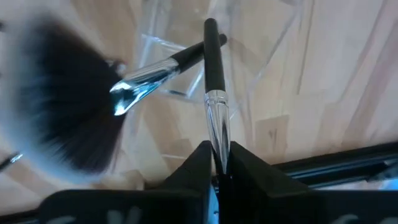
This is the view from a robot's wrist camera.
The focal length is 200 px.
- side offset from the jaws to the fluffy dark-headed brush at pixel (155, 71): 3 centimeters to the left
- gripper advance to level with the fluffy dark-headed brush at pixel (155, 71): 1 centimeter
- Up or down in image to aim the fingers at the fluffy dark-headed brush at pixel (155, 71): up
